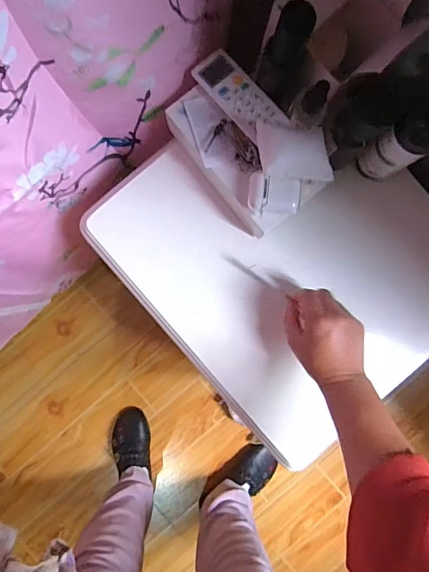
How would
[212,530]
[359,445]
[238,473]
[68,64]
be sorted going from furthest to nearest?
1. [238,473]
2. [212,530]
3. [359,445]
4. [68,64]

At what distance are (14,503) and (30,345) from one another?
0.393 meters

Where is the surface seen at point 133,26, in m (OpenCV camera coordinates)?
(-0.069, -0.222, 0.347)

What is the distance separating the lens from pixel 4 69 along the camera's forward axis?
30.1 centimetres

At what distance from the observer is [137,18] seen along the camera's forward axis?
343 mm

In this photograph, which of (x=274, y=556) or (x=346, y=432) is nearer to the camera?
(x=346, y=432)

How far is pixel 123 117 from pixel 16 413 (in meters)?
0.824

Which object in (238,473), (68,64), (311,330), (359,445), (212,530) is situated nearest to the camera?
(68,64)

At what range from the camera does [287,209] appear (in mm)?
457

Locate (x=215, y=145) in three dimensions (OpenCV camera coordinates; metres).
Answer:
(0.002, -0.160, 0.464)

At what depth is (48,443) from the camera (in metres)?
1.007

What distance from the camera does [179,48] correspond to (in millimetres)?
419

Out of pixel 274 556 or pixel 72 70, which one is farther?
pixel 274 556

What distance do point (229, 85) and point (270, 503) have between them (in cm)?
95.0

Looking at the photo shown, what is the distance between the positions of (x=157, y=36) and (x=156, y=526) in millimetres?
1059

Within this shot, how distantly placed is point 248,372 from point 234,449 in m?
0.555

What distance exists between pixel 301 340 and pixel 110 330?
0.651 meters

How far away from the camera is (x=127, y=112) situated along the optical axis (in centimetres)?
48.2

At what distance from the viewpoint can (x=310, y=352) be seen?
1.481 ft

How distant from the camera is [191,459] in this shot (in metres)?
1.026

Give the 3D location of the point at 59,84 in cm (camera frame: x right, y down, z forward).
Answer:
(-14.1, -18.3, 36.8)

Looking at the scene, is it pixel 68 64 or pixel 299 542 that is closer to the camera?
pixel 68 64

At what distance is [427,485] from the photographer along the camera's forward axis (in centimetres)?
32.4
